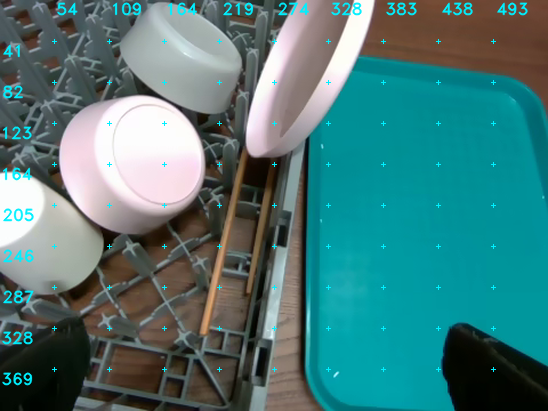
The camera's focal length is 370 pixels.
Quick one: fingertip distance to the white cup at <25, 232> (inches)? roughly 8.4 inches
